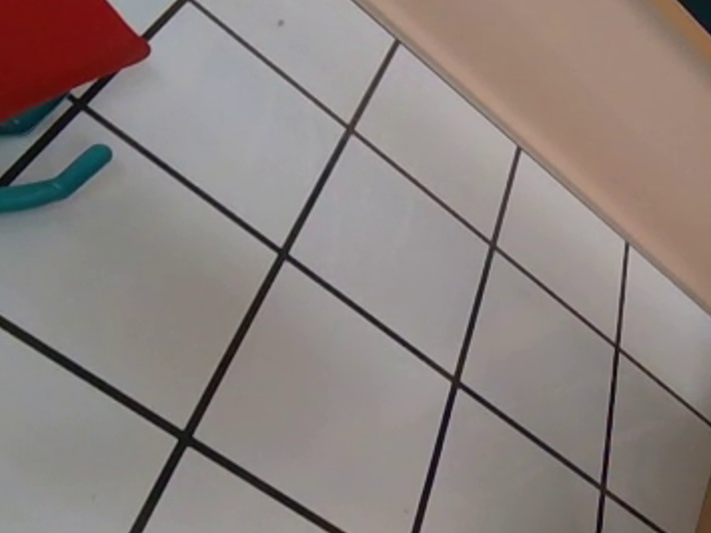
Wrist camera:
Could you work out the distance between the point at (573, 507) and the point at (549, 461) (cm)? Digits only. 2.4
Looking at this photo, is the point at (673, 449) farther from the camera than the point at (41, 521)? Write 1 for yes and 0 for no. 1
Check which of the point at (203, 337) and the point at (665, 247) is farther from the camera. point at (665, 247)
